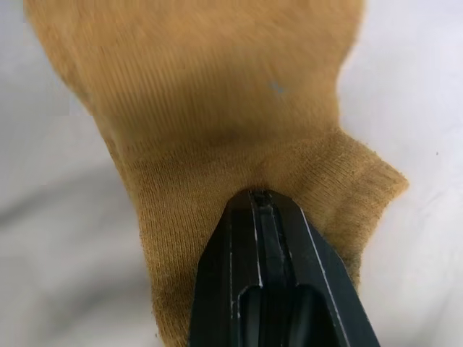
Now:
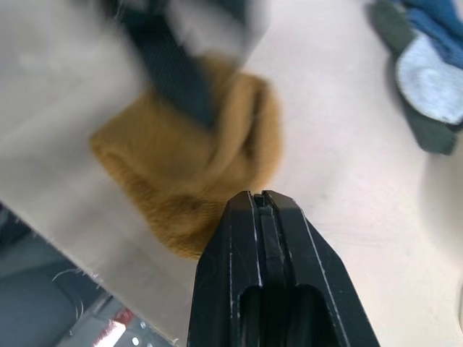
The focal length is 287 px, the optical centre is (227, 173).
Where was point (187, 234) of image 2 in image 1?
moved
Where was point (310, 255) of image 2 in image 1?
on the gripper
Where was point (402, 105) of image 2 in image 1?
out of view
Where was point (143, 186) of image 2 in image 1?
moved
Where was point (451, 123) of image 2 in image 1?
out of view
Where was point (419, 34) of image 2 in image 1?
out of view
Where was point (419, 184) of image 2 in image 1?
out of view
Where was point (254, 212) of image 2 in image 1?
on the gripper
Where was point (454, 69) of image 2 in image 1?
out of view
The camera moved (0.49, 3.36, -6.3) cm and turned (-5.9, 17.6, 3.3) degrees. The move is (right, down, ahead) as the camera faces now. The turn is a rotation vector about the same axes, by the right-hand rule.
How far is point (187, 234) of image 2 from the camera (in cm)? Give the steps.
Same point in image 1: it moved, so can't triangulate
Depth ≈ 10.2 cm
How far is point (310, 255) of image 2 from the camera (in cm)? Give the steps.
Same point in image 1: it moves with the camera, so can't triangulate
Depth ≈ 6.3 cm
